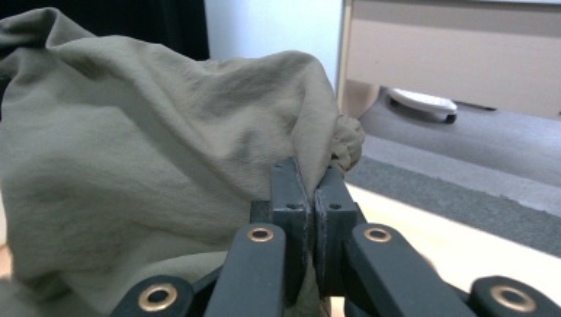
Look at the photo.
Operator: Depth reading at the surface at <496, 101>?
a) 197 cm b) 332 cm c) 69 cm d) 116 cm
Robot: d) 116 cm
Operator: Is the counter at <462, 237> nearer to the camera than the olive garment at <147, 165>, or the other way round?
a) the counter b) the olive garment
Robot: b) the olive garment
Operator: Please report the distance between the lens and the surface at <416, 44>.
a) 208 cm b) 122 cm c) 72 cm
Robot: b) 122 cm
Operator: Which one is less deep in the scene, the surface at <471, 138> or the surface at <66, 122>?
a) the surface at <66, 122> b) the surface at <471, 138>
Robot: a) the surface at <66, 122>
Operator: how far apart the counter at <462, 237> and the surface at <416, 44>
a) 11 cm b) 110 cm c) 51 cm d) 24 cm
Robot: b) 110 cm
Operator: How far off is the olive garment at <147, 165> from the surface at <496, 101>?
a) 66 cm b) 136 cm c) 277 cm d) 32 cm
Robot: b) 136 cm
